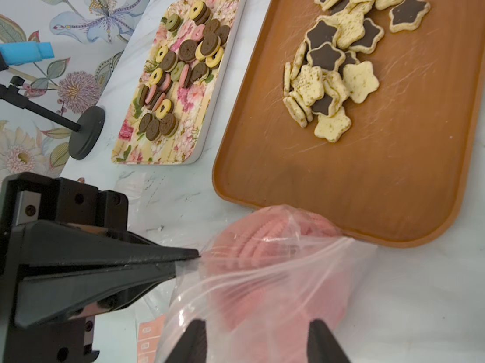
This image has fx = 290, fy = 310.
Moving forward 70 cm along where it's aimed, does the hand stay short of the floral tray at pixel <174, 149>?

No.

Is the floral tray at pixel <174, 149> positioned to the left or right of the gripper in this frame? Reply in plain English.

That's left.

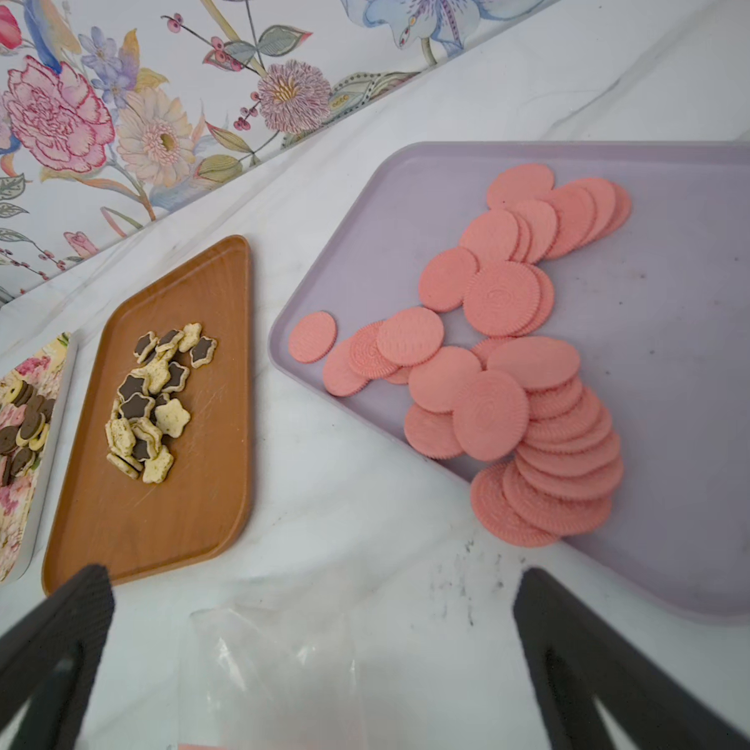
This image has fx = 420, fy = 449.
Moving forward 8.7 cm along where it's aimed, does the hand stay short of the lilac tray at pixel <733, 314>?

Yes.

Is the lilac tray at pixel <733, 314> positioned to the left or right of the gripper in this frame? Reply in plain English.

That's right.

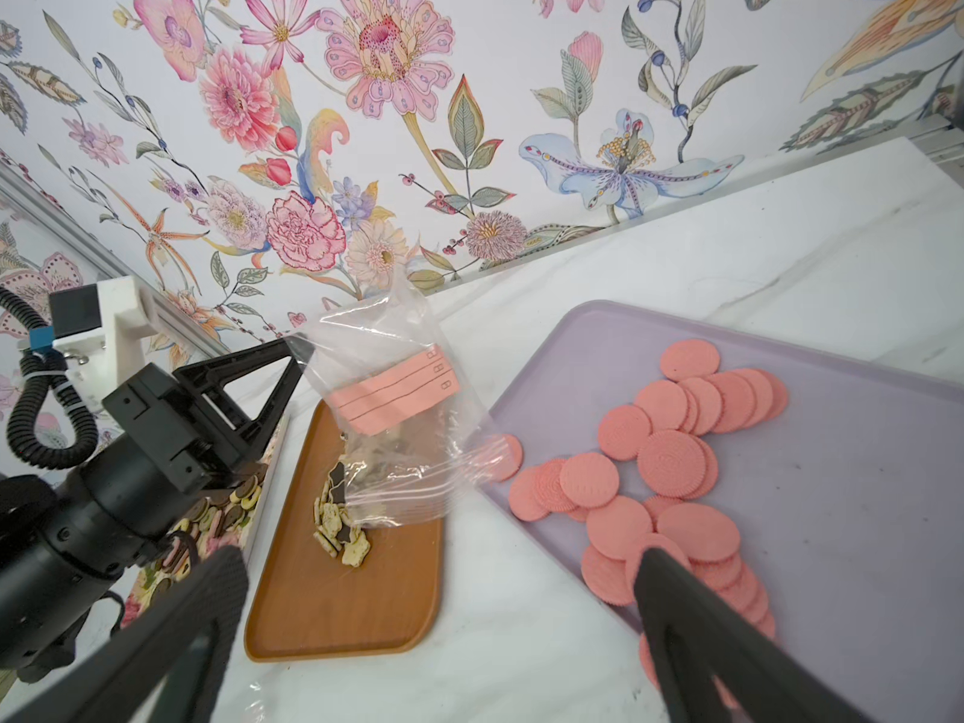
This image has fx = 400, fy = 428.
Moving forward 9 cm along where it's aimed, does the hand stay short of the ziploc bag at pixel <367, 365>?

Yes.

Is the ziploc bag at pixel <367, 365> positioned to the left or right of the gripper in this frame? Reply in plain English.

That's left.

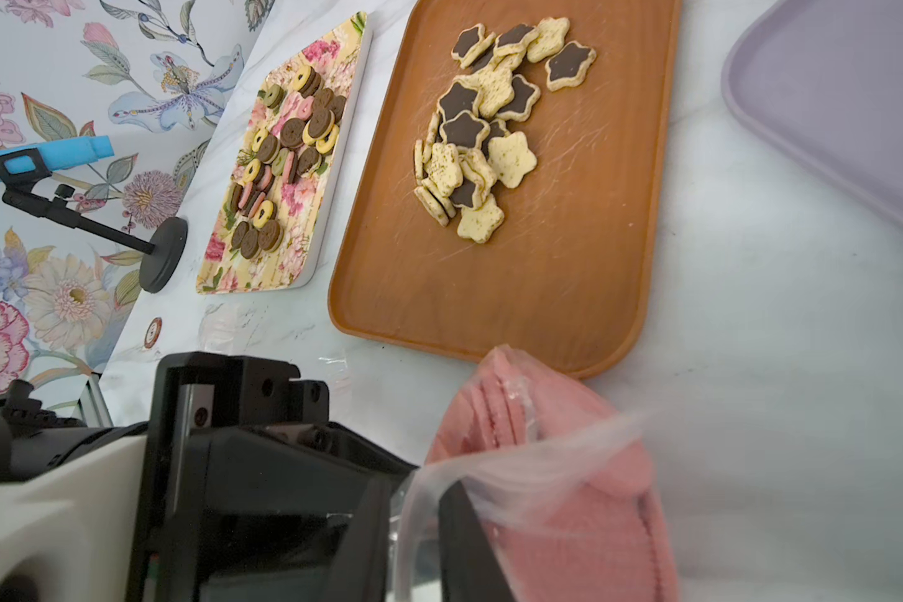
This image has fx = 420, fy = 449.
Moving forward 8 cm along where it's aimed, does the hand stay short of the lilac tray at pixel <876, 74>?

Yes.

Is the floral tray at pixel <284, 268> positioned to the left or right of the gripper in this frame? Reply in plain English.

That's left.

